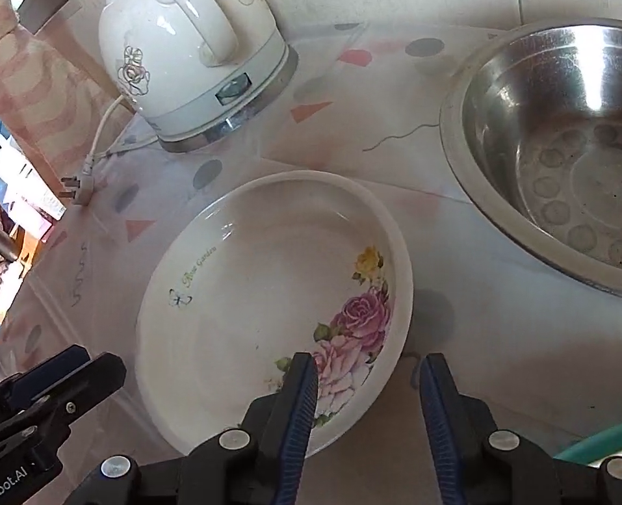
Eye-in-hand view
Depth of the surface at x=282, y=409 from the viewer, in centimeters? 9.0 cm
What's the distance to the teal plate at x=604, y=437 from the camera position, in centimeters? 10.1 cm
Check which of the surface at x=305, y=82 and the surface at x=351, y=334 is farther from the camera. The surface at x=305, y=82
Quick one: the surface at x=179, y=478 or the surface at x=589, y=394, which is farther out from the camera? The surface at x=589, y=394
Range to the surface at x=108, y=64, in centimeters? 27.7 cm
